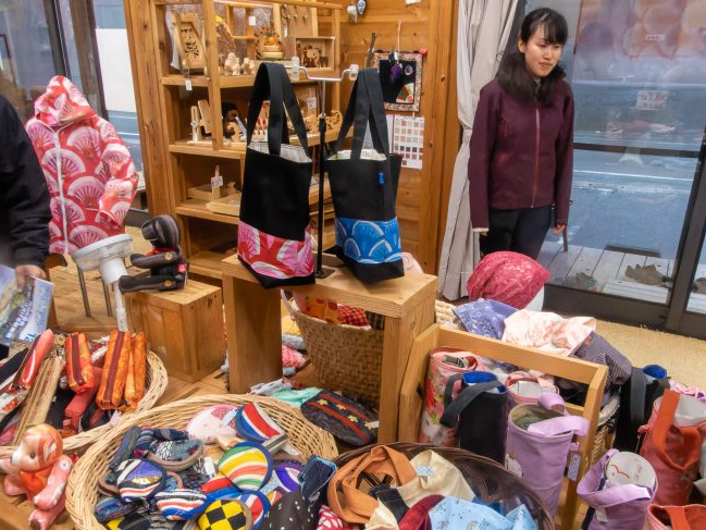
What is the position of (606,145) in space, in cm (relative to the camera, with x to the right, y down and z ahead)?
(137, -65, 308)

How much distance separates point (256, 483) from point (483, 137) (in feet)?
5.95

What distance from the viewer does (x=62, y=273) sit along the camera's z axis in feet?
10.9

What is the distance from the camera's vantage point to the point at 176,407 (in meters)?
1.23

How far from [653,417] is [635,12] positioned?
243 centimetres

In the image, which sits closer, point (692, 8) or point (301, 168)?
point (301, 168)

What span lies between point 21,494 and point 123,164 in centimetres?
134

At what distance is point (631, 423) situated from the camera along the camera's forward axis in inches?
50.5

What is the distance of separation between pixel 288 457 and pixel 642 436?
77cm

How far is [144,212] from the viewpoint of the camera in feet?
15.5

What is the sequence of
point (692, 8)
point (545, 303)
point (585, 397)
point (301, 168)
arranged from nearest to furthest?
1. point (301, 168)
2. point (585, 397)
3. point (692, 8)
4. point (545, 303)

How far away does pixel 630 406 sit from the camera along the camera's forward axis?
1285 mm

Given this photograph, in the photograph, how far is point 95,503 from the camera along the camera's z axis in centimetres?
99

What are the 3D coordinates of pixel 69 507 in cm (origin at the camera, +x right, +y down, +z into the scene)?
(-48, 41, 95)

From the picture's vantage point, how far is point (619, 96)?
3000mm

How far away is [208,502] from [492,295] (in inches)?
42.2

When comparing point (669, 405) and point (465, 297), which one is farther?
point (465, 297)

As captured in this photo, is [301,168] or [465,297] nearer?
[301,168]

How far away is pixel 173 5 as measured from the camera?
9.36 ft

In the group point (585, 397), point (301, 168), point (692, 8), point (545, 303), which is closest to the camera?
point (301, 168)

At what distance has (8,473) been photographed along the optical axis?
1.11 m

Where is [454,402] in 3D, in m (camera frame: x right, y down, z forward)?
(0.18, 0.24, 1.00)

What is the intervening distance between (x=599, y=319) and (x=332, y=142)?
73.0 inches
